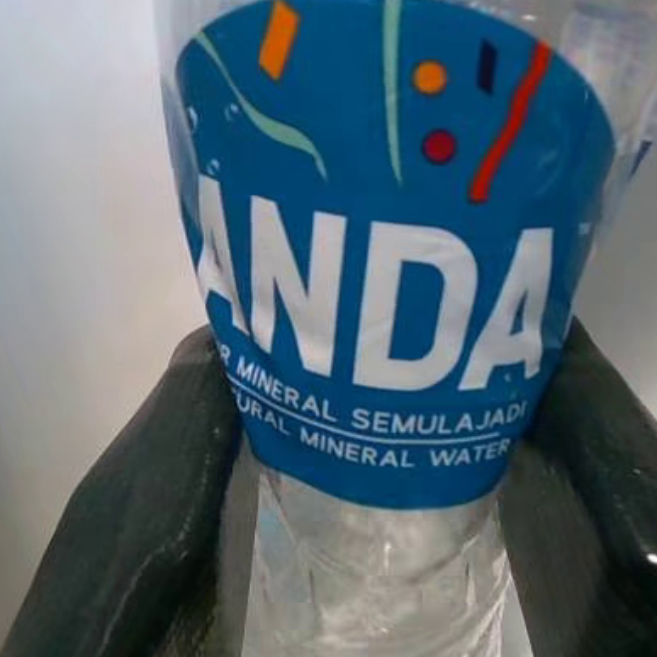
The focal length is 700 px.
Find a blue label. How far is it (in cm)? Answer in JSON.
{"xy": [308, 90], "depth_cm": 5.7}
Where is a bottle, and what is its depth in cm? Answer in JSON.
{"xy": [394, 201], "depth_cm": 5.8}
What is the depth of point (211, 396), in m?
0.071
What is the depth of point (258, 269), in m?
0.064
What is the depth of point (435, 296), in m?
0.061
